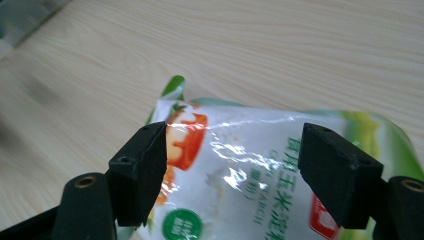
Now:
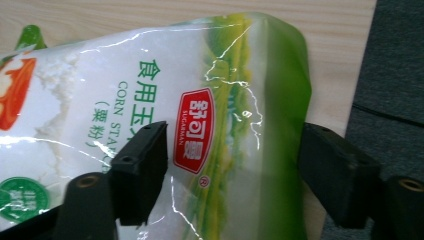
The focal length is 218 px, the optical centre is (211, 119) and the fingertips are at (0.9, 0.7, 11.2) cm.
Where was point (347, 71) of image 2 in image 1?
out of view
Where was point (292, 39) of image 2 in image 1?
[408, 146]
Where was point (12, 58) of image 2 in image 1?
[183, 109]
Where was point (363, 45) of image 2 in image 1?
out of view
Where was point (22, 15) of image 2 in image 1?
[147, 52]
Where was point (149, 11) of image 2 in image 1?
[265, 77]
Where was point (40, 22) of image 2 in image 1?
[162, 62]
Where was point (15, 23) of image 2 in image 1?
[140, 58]
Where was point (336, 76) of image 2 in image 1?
out of view
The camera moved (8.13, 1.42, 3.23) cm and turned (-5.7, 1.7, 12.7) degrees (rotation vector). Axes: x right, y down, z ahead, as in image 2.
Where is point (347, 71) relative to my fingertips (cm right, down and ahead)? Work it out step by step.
Same point in image 1: out of view, so can't triangulate
Estimated depth: about 12.5 cm
Right of the camera = (x - centre x) * depth / focal length = (347 - 211) * 12.5 / 218 = 7.8 cm
Down from the camera = (y - centre y) * depth / focal length = (71 - 119) * 12.5 / 218 = -2.8 cm
From the fingertips = (right, down, depth) - fingertips = (7.8, -2.8, 12.5) - (0.9, 0.7, 11.2) = (6.9, -3.5, 1.3) cm
Is that point where the fingertips would close? no
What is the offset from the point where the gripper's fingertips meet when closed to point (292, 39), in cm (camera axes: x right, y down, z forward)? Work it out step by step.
Same point in image 1: (408, 146)
Lens distortion: small
With the camera's turn undone = (408, 146) rotated by (5.7, -1.7, -12.7) degrees = (396, 82)
Disparity in x = 396 - 292 = 104 px
Pixels from centre = 396 - 211 = 185 px
Depth = (focal length * move right - pixels from centre * move ahead) / disparity = (218 * 8.13 - 185 * 3.23) / 104 = (1772.34 - 597.55) / 104 = 1174.79 / 104 = 11.3 cm
Right of the camera = (x - centre x) * depth / focal length = (292 - 211) * 11.3 / 218 = 4.2 cm
Down from the camera = (y - centre y) * depth / focal length = (39 - 119) * 11.3 / 218 = -4.1 cm
From the fingertips = (right, down, depth) - fingertips = (4.2, -4.1, 11.3) - (0.9, 0.7, 11.2) = (3.3, -4.8, 0.1) cm
Is that point where the fingertips would close? no
